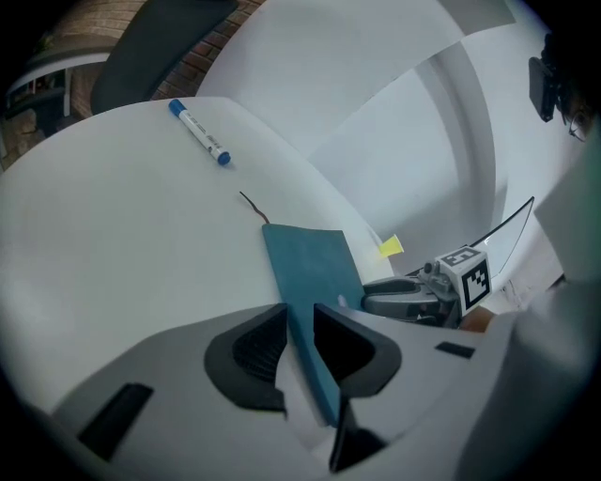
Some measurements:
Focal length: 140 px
Does the surface at [197, 296] lie beyond 15 centimetres of the camera?
Answer:
no
Does the surface at [333, 273] lie beyond 40 centimetres of the camera?
Answer:
no
Does the surface at [327, 300] lie beyond 20 centimetres of the camera?
Answer:
no
Does the surface at [205, 258] lie beyond 4 centimetres of the camera?
Answer:
yes
Does the surface at [297, 136] lie beyond 20 centimetres of the camera?
Answer:
yes
Does the surface at [220, 240] lie beyond 17 centimetres of the camera?
Answer:
no
Estimate the distance from the camera to the surface at [408, 265]. Give it in cm.
Answer:
112.0 centimetres
